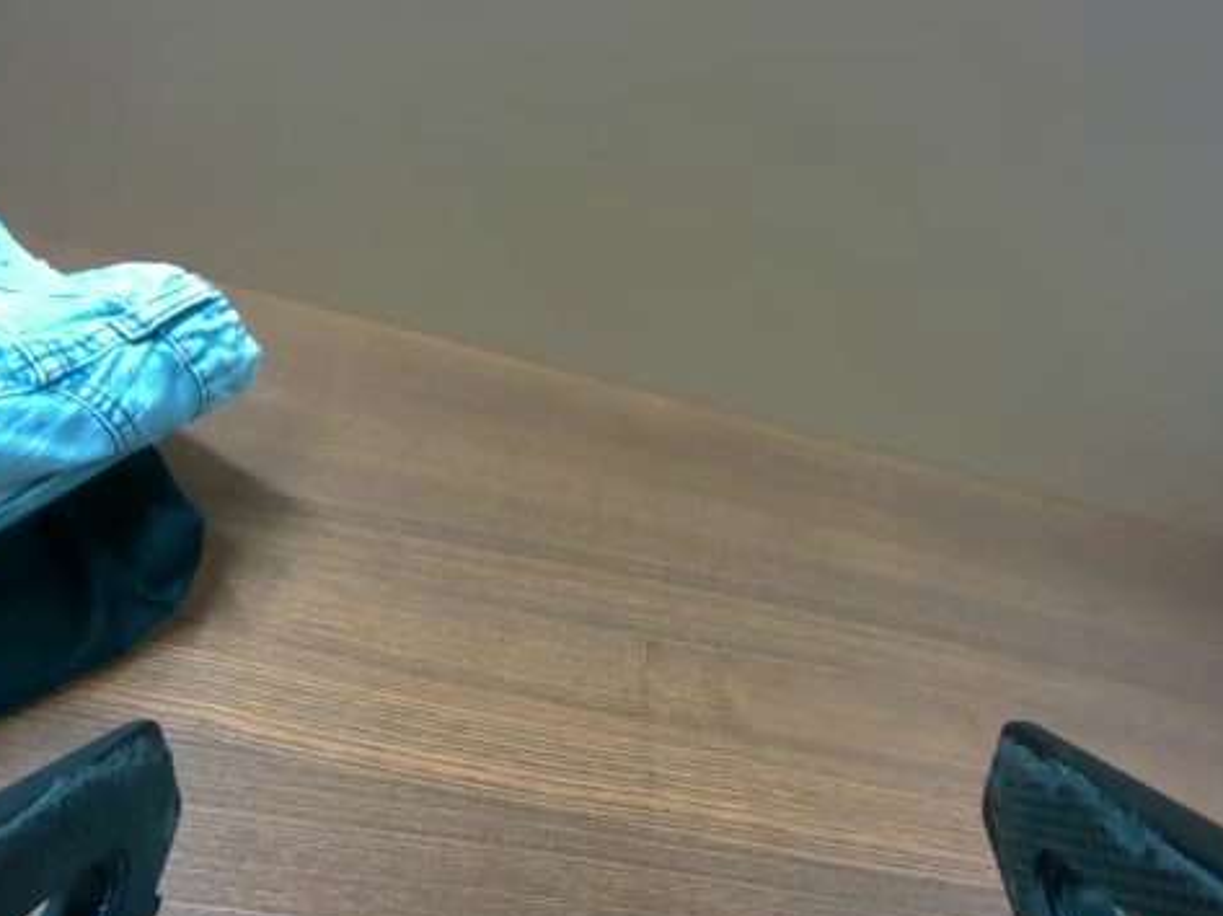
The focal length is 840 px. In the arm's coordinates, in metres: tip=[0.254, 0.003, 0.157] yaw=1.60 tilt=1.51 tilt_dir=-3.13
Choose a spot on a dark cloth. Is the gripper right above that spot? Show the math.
Dark cloth: at (60, 591)
Where the gripper would land: below the image
Offset right in the image ~ -0.143 m
Offset up in the image ~ 0.158 m
Image right, in the arm's axes = (cos(yaw), sin(yaw)) = (cos(1.60), sin(1.60)) = (-0.029, 1.000)
Image up, in the arm's axes = (-sin(yaw), cos(yaw)) = (-1.000, -0.029)
Move = offset right * image right + offset up * image up = -0.143 * (-0.029, 1.000) + 0.158 * (-1.000, -0.029) = (-0.154, -0.148) m
New position = tip + move = (0.254, 0.003) + (-0.154, -0.148) = (0.100, -0.145) m
Distance to move = sqrt((-0.154)**2 + (-0.148)**2) = 0.214 m
Lined up (within 0.02 m)? 0.214 >= 0.02, so no
